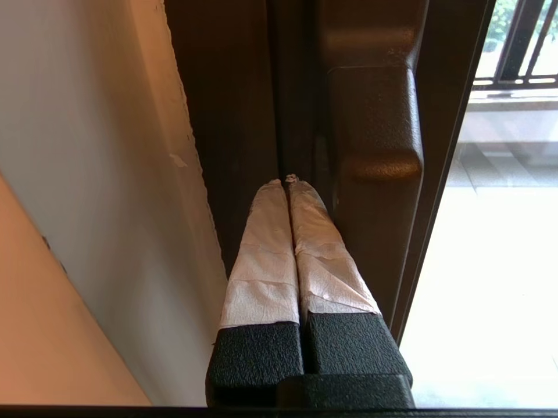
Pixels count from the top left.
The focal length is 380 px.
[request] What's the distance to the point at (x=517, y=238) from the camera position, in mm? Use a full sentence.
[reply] The distance between the lens and the point at (x=517, y=238) is 1481 millimetres.
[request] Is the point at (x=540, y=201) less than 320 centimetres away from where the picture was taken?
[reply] yes
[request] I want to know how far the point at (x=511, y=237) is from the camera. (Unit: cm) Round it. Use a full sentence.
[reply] Looking through the camera, the point at (x=511, y=237) is about 149 centimetres away.
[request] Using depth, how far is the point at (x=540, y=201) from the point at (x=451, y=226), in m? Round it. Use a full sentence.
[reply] The point at (x=540, y=201) and the point at (x=451, y=226) sit about 0.41 metres from each other.
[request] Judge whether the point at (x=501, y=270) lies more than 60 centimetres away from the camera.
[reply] yes
